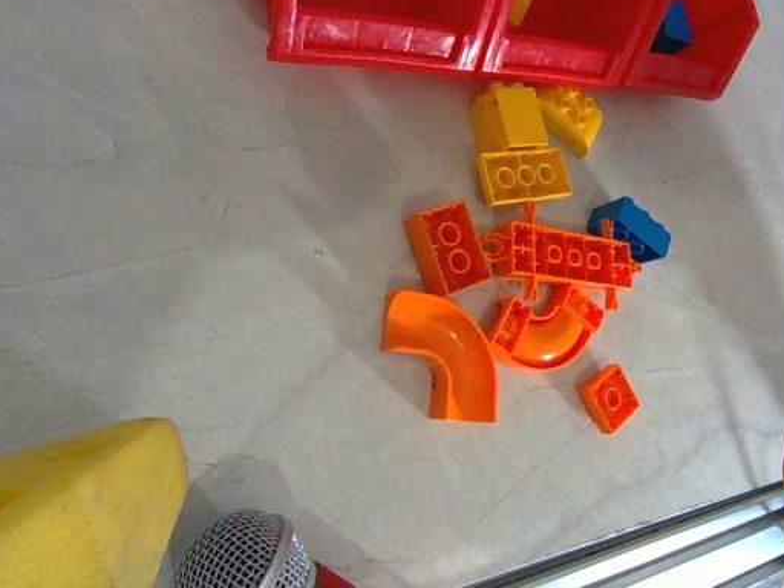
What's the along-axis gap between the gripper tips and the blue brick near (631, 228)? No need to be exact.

around 11 inches

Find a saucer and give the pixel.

not found

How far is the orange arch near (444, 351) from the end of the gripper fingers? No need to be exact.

around 9 inches

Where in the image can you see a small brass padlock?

small brass padlock not visible

